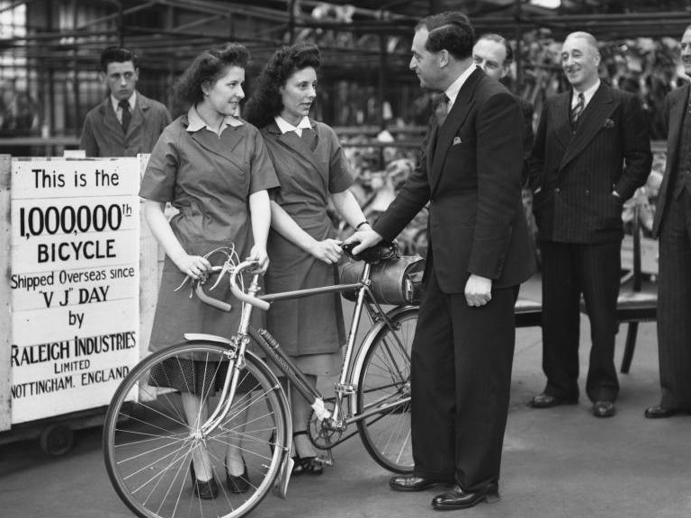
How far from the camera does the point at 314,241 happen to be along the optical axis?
4.86 metres

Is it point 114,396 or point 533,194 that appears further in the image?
point 533,194

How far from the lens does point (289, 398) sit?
16.4 ft

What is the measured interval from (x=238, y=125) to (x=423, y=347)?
1.17 metres

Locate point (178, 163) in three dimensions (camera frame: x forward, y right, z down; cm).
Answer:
(460, -66, -38)

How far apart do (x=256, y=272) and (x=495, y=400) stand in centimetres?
104

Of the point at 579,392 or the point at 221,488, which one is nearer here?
the point at 221,488

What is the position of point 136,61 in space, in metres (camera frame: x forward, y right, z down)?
(7.95, -1.43, -1.35)

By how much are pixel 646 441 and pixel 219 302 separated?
7.85 ft

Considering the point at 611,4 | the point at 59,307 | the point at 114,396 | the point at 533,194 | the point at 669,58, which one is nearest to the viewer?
the point at 114,396

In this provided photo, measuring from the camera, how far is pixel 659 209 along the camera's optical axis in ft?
20.1

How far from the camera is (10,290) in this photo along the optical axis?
501 cm

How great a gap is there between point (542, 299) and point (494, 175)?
2.17 meters

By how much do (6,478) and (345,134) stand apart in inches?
342

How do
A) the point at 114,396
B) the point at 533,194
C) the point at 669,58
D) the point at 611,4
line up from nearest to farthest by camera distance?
1. the point at 114,396
2. the point at 533,194
3. the point at 669,58
4. the point at 611,4

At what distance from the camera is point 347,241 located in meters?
4.80

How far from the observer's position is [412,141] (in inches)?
425

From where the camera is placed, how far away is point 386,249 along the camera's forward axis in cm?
483

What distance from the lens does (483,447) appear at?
4506mm

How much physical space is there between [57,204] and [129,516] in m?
1.48

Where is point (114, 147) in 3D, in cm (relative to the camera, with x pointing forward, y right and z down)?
(761, -152, -74)

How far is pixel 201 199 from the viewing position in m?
4.63

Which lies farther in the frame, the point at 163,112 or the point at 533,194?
the point at 163,112
